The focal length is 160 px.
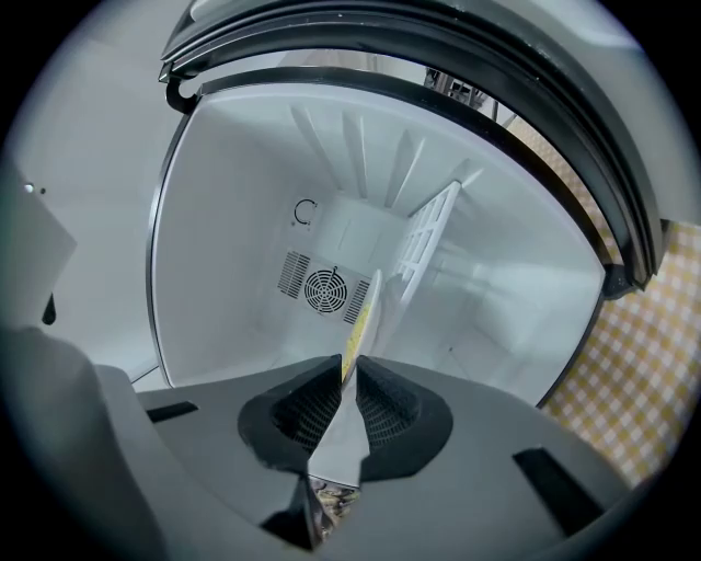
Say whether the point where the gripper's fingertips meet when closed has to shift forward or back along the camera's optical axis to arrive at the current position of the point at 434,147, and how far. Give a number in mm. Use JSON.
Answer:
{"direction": "back", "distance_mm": 28}

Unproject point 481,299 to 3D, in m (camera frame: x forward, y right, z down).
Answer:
(0.232, 0.216, 0.039)

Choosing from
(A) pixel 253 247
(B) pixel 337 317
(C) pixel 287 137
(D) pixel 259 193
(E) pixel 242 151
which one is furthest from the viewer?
(B) pixel 337 317

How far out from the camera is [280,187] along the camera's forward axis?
0.802ft

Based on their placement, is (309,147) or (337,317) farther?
(337,317)

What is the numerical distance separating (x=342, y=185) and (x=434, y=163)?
15.7cm

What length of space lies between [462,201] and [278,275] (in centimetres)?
31.6

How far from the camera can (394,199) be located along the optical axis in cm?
19.9

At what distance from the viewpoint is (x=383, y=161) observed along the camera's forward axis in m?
0.12

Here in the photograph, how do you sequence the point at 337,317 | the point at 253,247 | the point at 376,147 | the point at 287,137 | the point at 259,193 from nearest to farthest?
the point at 376,147 < the point at 287,137 < the point at 259,193 < the point at 253,247 < the point at 337,317

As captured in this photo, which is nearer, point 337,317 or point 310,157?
point 310,157

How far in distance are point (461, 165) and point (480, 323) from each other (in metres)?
0.24

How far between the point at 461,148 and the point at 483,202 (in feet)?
0.18

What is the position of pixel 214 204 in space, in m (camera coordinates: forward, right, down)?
(0.151, -0.160, -0.084)

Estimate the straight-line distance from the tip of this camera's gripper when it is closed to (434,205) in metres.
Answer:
0.14

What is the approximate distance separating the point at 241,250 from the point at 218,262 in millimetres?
44

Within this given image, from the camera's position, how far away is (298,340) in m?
0.33

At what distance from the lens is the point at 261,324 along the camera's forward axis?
34.1cm

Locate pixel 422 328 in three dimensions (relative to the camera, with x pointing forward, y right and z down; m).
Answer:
(0.294, 0.136, 0.099)

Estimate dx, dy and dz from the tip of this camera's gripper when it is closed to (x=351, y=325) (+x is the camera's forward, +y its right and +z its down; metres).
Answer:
(0.205, 0.007, 0.043)

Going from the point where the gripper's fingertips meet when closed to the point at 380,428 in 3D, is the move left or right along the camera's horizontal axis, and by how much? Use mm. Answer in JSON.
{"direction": "right", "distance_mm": 23}

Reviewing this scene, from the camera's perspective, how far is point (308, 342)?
0.33 meters

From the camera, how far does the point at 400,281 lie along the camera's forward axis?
150 millimetres

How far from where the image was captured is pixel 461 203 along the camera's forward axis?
0.12 m

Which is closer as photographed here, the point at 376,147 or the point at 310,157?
the point at 376,147

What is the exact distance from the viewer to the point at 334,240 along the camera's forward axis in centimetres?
28.7

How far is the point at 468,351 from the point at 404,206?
239 mm
